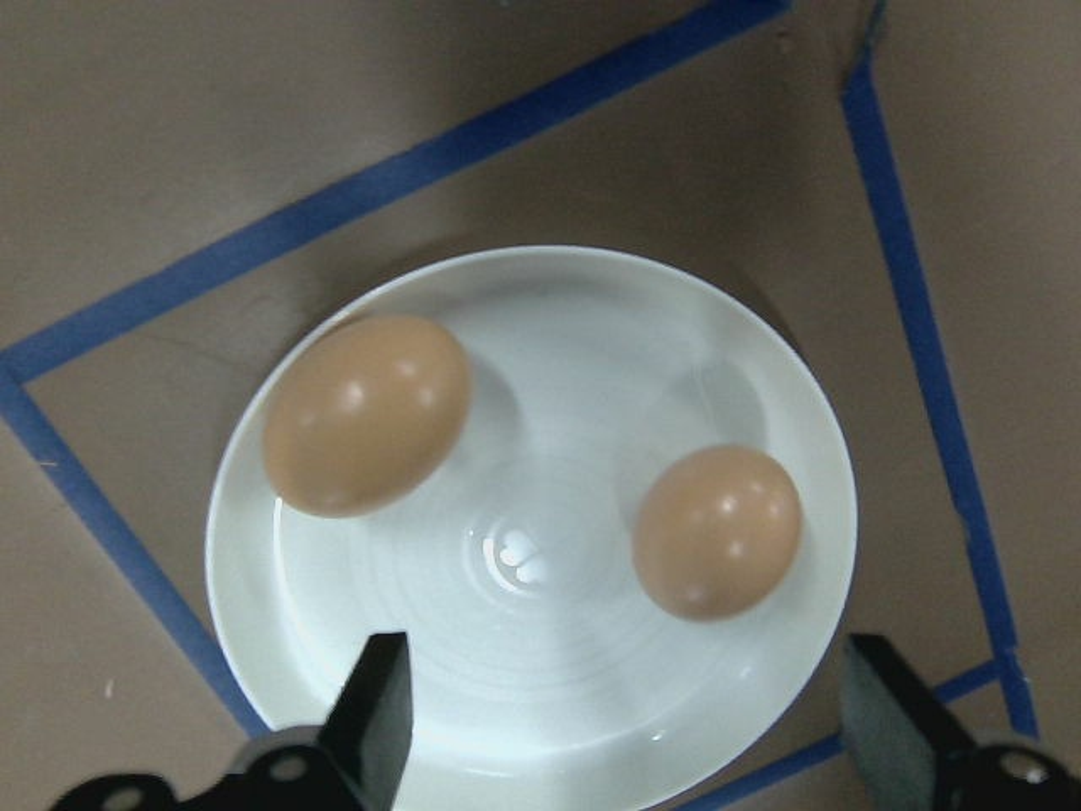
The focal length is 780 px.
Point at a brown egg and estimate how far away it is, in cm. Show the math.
Pixel: (365, 414)
Edge pixels: (282, 497), (448, 331)
Size in pixels = √((448 − 282)² + (497 − 331)²) = 235 px
Physical size ≈ 5.7 cm
Depth = focal length × physical size / size in pixels = 780 × 5.7 / 235 = 18.9 cm
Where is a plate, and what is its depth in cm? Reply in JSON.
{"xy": [564, 693], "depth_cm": 25.3}
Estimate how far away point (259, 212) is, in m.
0.198
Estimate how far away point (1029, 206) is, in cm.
22.5
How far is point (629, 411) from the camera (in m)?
0.224
